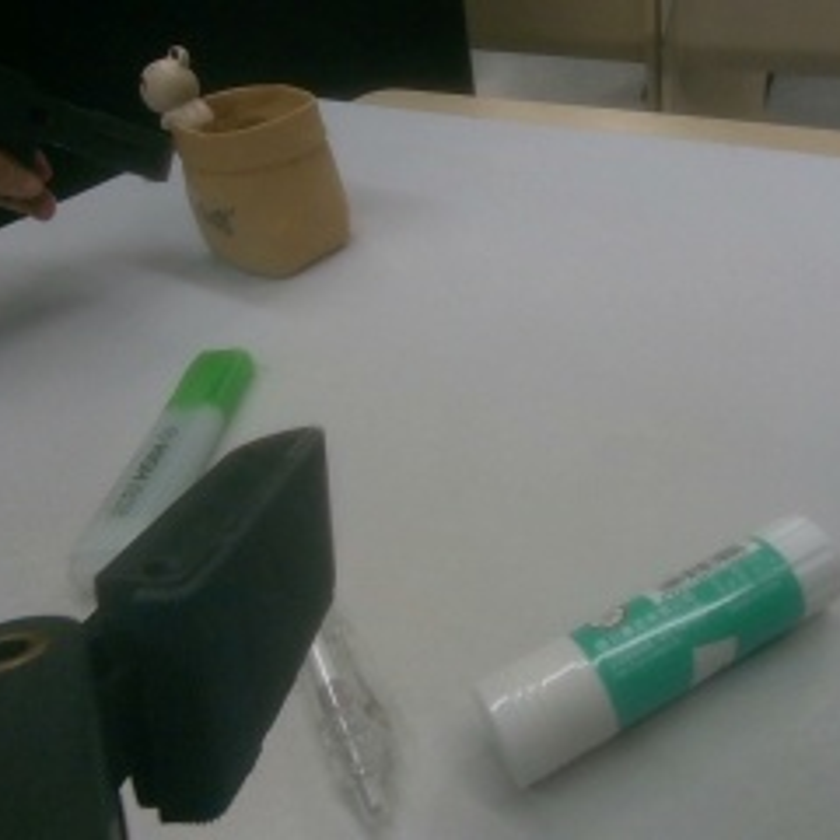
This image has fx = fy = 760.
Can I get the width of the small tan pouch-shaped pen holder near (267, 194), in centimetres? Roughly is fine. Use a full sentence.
Measured across, the small tan pouch-shaped pen holder near (267, 194) comes to 7 centimetres.

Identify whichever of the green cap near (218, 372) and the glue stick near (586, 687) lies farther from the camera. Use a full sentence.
Comparing the glue stick near (586, 687) and the green cap near (218, 372), the more distant object is the green cap.

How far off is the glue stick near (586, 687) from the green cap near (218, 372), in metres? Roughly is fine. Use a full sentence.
Measured point to point, the green cap near (218, 372) and the glue stick near (586, 687) are 0.21 metres apart.

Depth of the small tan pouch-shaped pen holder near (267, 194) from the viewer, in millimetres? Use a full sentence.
The small tan pouch-shaped pen holder near (267, 194) sits 370 millimetres from the camera.

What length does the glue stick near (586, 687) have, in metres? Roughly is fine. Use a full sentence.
Physically, the glue stick near (586, 687) is about 0.10 metres in length.

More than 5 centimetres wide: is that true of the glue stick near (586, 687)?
No.

